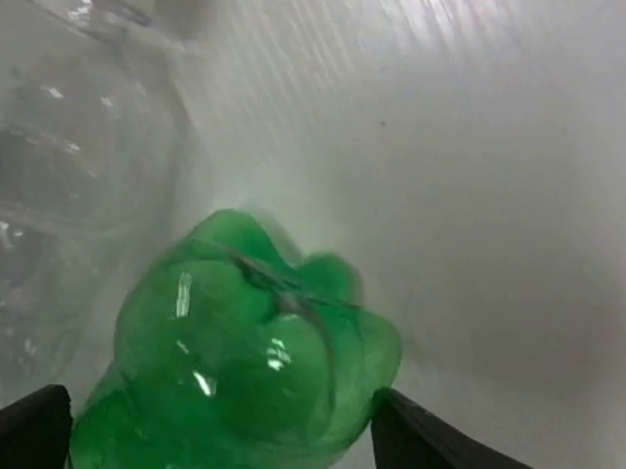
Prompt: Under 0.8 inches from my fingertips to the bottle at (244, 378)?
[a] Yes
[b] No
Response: [b] No

